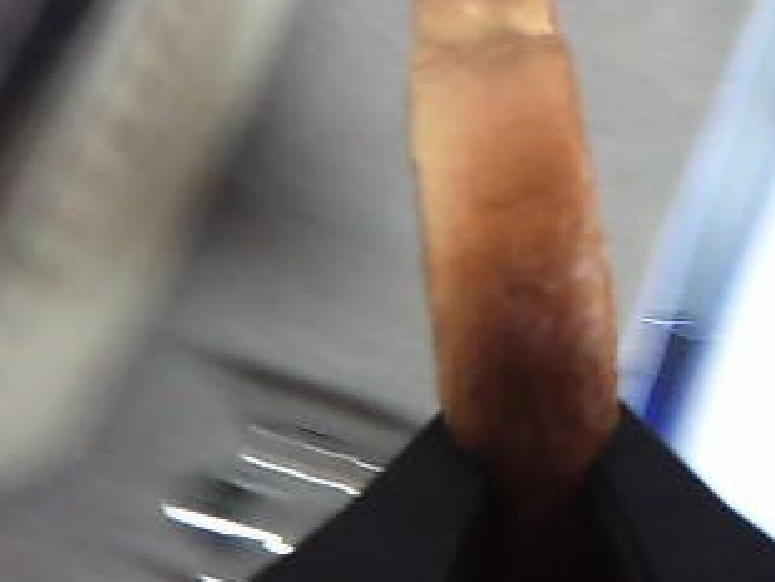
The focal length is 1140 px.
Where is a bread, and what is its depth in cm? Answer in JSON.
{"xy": [520, 279], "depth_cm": 9.9}
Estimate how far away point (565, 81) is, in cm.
10.4
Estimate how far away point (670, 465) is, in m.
0.104
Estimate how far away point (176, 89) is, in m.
0.370
